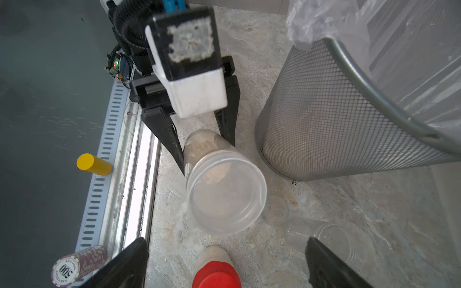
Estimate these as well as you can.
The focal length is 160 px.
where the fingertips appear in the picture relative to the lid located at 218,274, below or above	Above.
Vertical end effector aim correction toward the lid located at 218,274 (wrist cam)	Down.
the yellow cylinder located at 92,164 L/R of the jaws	Left.
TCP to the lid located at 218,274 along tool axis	2.6 inches.
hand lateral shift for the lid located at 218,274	Left by 0.3 inches.
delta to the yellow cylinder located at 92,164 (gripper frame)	Left by 9.7 inches; down by 2.5 inches; forward by 7.7 inches.
